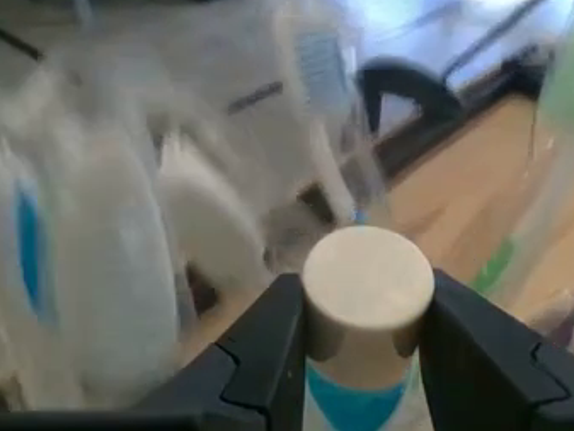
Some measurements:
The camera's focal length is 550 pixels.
the white cap aperture needed: 1.9 cm
real length of the white cap: 2.7 cm
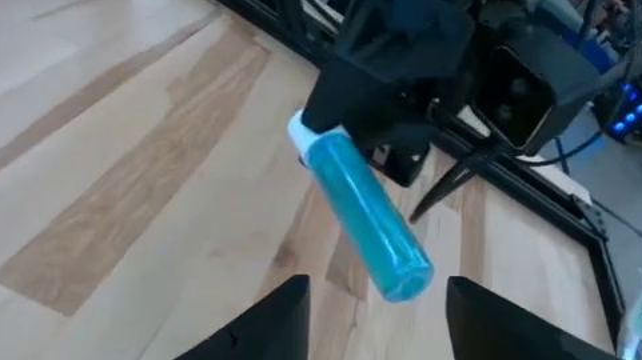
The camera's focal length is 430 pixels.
the bottle @ (395, 259) aperture needed: 2.1 cm
real length of the bottle @ (395, 259): 7.7 cm
